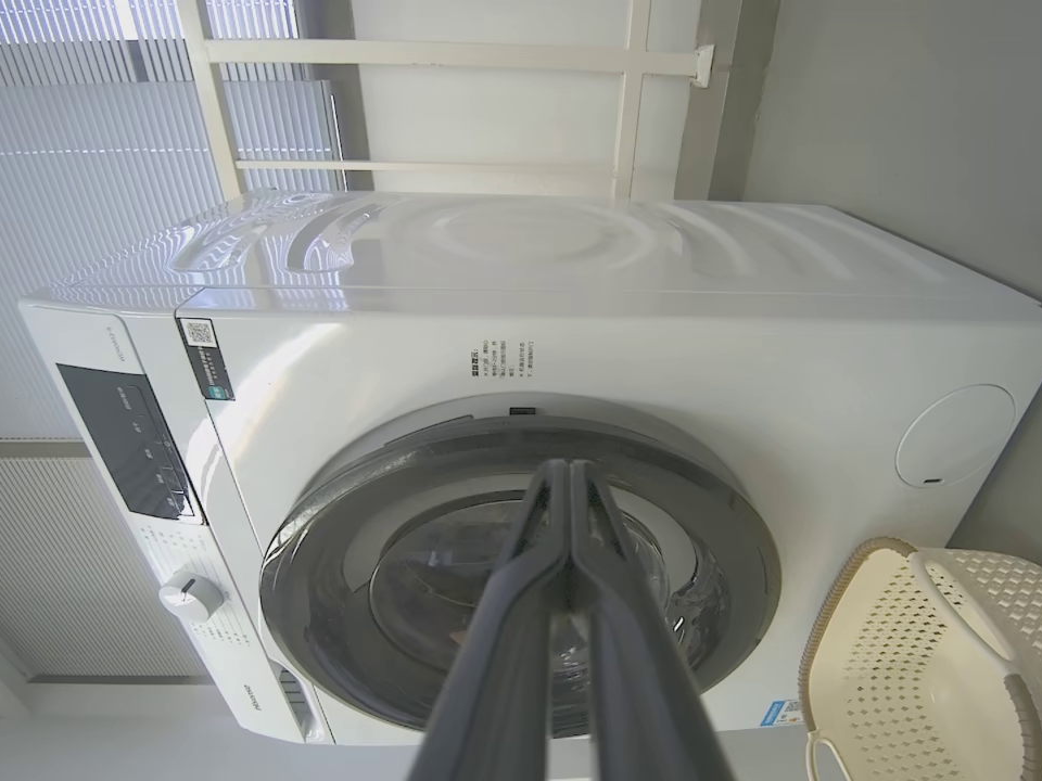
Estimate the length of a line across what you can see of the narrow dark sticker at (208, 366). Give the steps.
Real size: about 6.1 cm
Endpoints: (194, 318), (218, 400)
Size in pixels = sqrt((218 - 194)^2 + (400 - 318)^2) = 85 px
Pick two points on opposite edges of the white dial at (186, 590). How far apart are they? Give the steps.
Real size: about 5.0 cm
Endpoints: (172, 577), (211, 615)
Size in pixels = sqrt((211 - 172)^2 + (615 - 577)^2) = 54 px
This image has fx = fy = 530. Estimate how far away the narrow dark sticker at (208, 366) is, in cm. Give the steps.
Depth = focal length * real size / size in pixels = 530 * 6.1 / 85 = 38.0 cm
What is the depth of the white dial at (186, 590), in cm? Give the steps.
Depth = focal length * real size / size in pixels = 530 * 5.0 / 54 = 49.1 cm
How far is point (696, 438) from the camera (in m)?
0.421
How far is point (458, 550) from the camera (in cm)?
47.3
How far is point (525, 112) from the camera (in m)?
1.016
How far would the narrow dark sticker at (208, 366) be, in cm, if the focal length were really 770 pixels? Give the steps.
Depth = focal length * real size / size in pixels = 770 * 6.1 / 85 = 55.3 cm
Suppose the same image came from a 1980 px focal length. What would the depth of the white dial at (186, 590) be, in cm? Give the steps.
Depth = focal length * real size / size in pixels = 1980 * 5.0 / 54 = 183.3 cm
